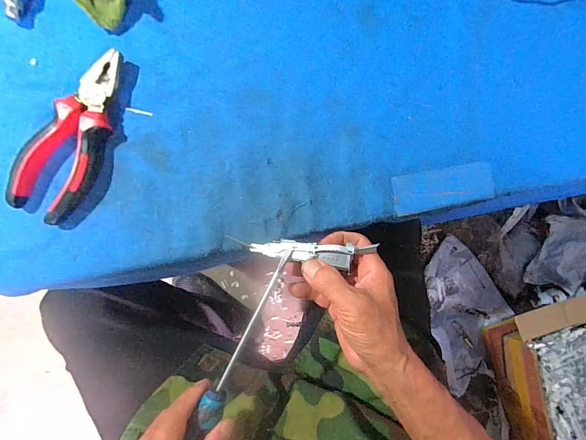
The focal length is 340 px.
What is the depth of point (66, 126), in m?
0.285
